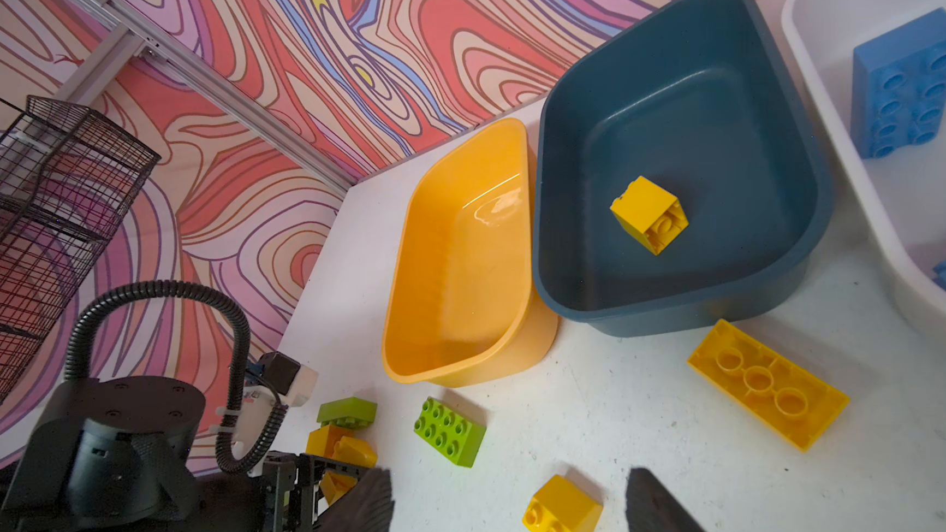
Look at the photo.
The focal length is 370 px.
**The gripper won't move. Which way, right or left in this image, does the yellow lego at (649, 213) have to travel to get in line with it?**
Left

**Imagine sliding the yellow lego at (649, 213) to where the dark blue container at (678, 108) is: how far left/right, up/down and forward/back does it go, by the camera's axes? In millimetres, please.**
Right by 52 millimeters; up by 97 millimeters; forward by 65 millimeters

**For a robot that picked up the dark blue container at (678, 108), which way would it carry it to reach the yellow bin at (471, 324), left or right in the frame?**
Left

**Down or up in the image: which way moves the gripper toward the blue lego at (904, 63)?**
Up

